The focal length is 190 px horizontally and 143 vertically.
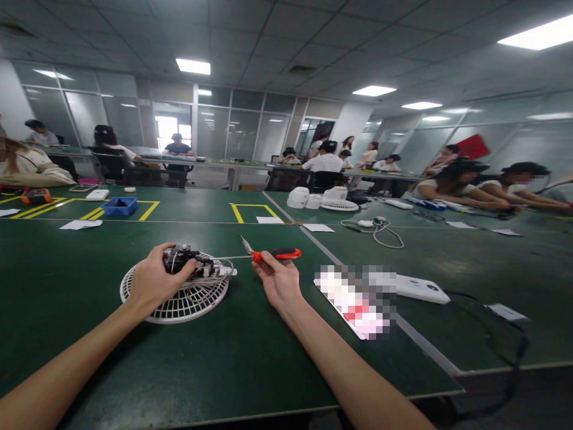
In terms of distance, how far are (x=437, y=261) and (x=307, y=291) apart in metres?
0.543

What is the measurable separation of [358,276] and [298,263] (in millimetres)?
141

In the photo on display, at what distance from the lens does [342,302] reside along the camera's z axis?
1.399ft

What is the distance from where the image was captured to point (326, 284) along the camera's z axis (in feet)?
1.458

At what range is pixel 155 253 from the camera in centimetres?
28.2

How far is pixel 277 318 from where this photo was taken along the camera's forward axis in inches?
13.56

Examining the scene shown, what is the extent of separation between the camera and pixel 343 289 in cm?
42.8

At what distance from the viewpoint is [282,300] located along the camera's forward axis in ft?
1.036

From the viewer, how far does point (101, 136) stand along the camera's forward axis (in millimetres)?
1717

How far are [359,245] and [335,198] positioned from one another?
1.597 feet

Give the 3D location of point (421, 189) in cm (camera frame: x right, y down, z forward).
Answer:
(118.3, -30.4, 219.8)

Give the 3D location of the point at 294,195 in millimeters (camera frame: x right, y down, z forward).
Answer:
(29, -135, 1073)

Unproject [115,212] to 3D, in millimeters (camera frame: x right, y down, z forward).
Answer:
(-631, -15, 566)

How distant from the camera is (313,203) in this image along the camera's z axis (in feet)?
3.672

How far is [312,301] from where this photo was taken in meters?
0.416

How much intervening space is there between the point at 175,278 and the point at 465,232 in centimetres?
138.0
